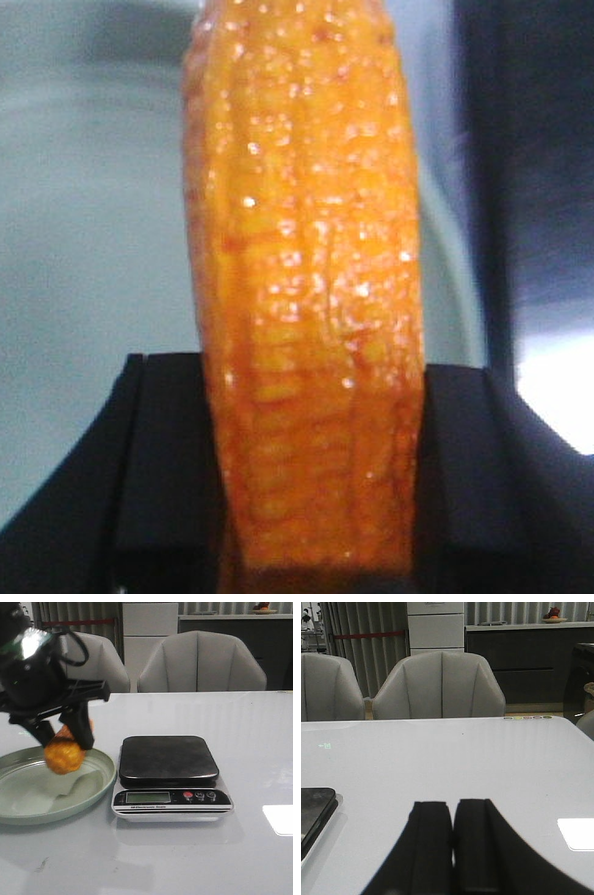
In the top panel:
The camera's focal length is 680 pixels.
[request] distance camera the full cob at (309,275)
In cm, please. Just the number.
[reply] 9.0
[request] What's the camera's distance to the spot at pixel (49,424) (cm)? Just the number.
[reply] 18.0
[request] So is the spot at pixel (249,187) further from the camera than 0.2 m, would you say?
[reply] no
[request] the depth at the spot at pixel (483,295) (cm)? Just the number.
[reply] 17.2
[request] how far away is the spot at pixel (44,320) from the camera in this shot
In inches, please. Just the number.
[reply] 7.0
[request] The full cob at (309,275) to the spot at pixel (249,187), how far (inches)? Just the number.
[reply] 0.6
